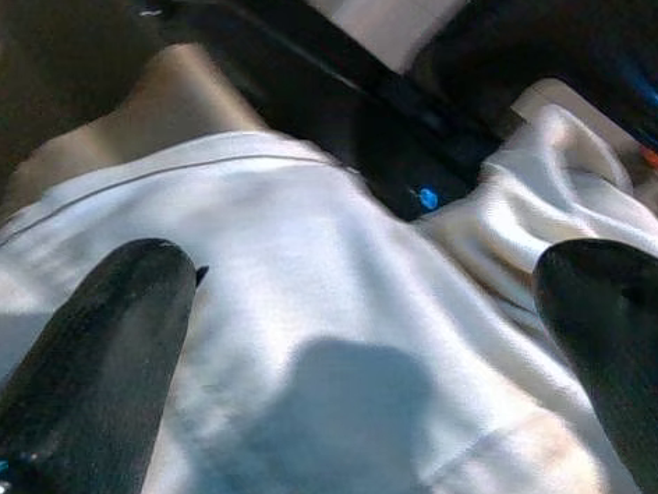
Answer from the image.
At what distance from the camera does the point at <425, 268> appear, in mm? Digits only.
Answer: 144
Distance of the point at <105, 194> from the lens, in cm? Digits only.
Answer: 14.5
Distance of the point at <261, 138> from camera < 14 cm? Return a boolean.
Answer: false
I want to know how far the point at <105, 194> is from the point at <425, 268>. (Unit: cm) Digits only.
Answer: 8.5
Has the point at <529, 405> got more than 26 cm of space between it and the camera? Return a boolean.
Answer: false
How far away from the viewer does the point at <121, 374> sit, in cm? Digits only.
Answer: 7.3
